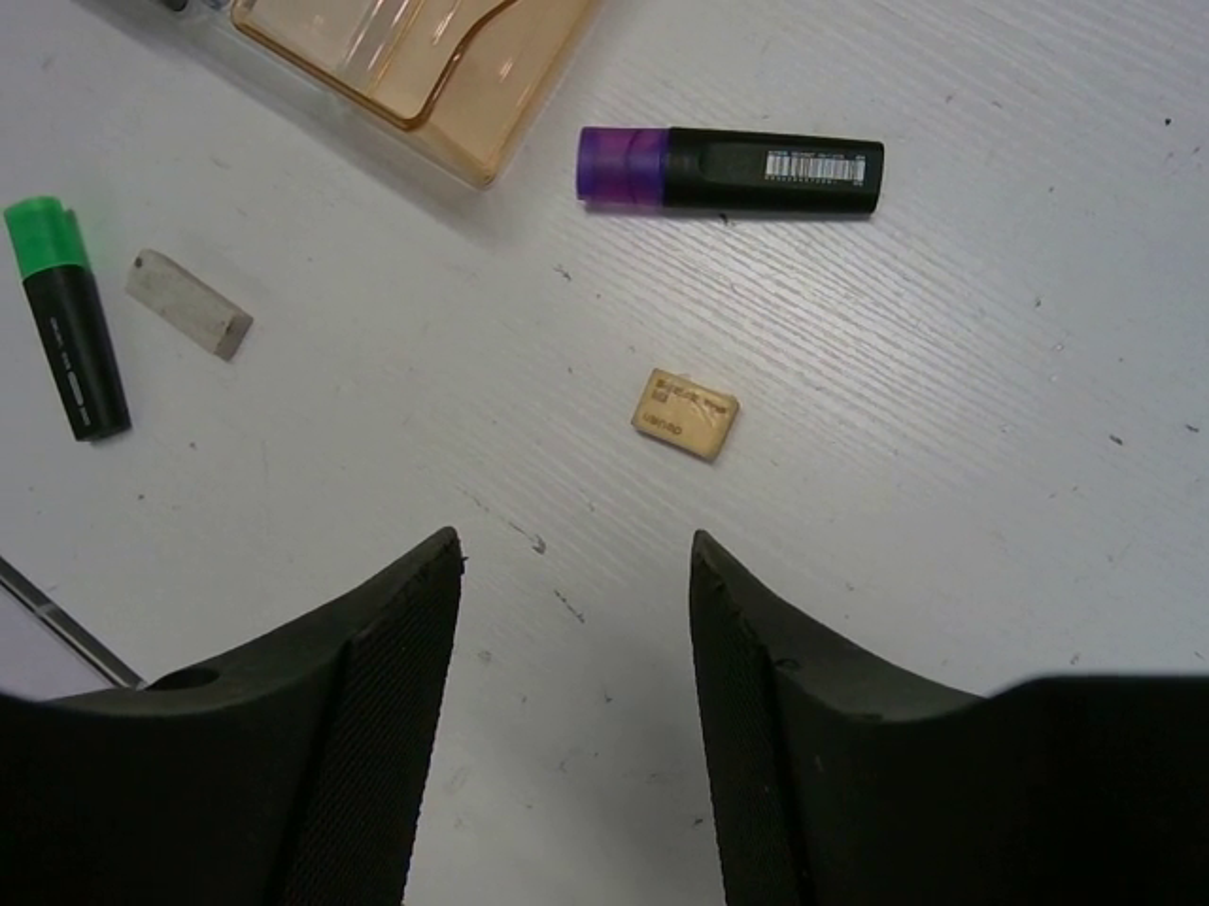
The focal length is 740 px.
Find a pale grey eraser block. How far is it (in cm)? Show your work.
Pixel: (161, 284)
Edges: (133, 265), (241, 342)
Apparent size = √((241 - 133)² + (342 - 265)²) = 133 px
Real size ≈ 5.7 cm
Depth = focal length · real size / apparent size = 740 · 5.7 / 133 = 31.7 cm
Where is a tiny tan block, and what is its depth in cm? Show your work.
Pixel: (690, 416)
Edges: (642, 395), (727, 431)
Apparent size = √((727 - 642)² + (431 - 395)²) = 92 px
Real size ≈ 3.2 cm
Depth = focal length · real size / apparent size = 740 · 3.2 / 92 = 25.7 cm
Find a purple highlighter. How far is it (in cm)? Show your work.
Pixel: (631, 168)
Edges: (579, 165), (881, 176)
Apparent size = √((881 - 579)² + (176 - 165)²) = 302 px
Real size ≈ 10.4 cm
Depth = focal length · real size / apparent size = 740 · 10.4 / 302 = 25.5 cm
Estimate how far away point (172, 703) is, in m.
0.06
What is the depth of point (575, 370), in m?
0.28
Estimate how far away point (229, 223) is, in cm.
31.1
